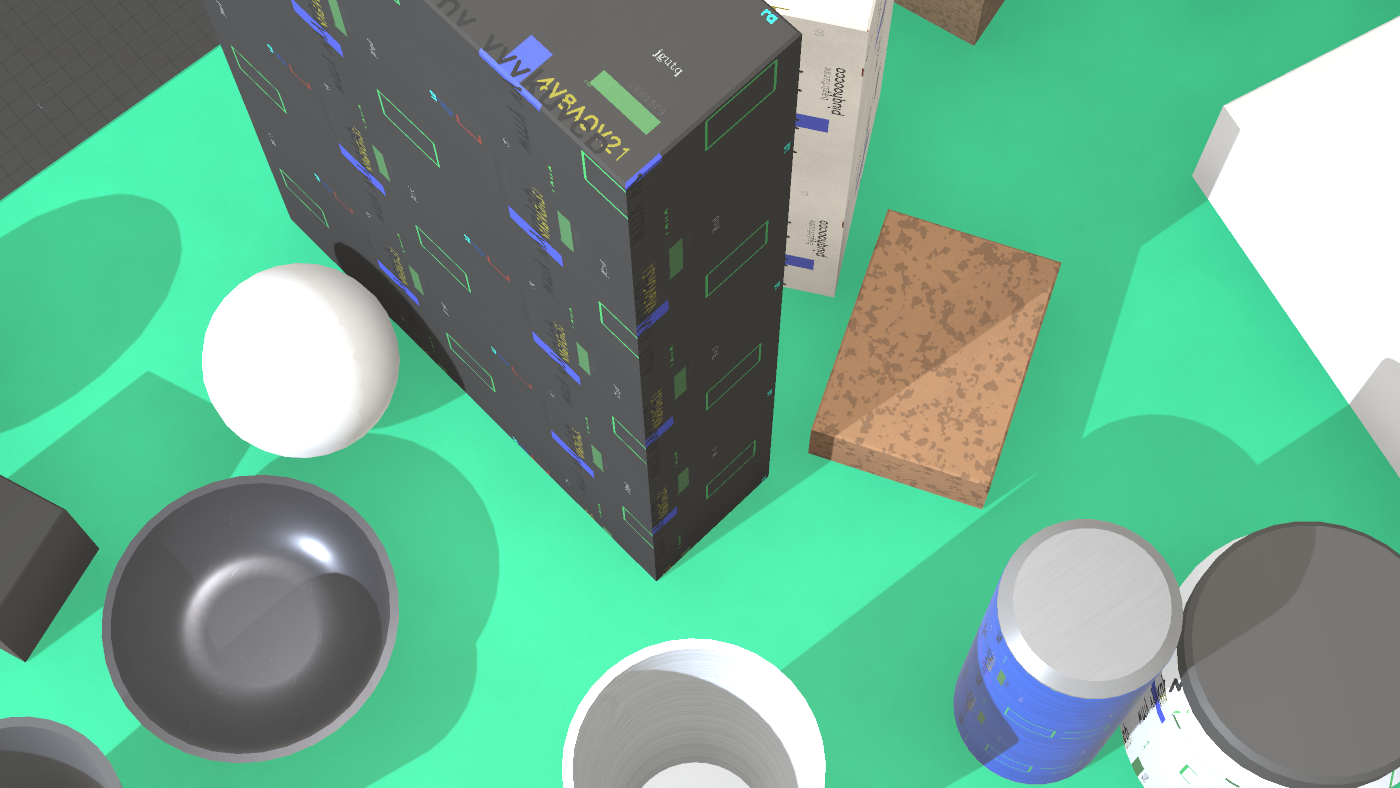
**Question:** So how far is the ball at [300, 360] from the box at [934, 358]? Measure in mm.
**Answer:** 216 millimeters

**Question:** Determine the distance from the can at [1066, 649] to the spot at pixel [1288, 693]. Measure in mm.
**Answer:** 77 millimeters

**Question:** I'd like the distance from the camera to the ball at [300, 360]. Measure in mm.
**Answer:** 754 millimeters

